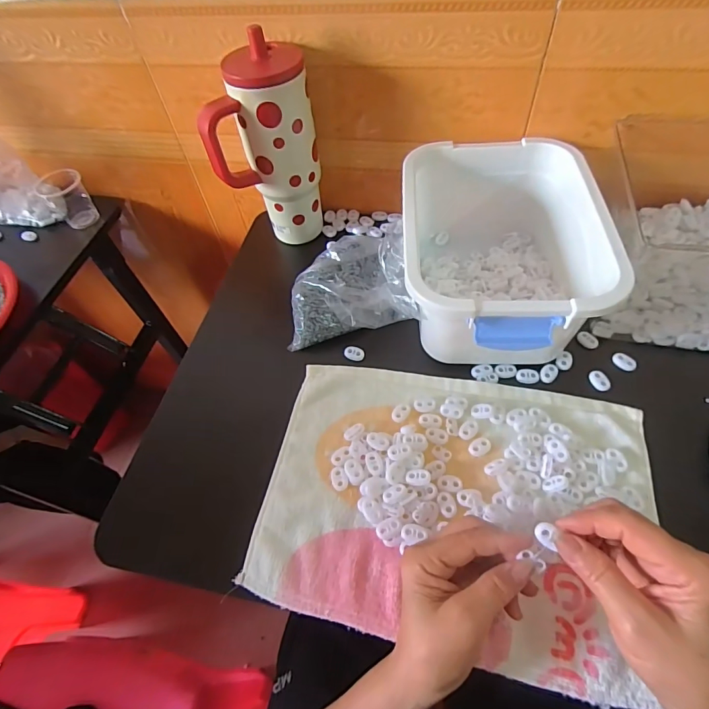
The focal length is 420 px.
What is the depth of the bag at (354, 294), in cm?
47.5
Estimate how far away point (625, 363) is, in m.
0.433
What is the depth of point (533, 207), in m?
0.393
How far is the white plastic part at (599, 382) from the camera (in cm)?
42.7
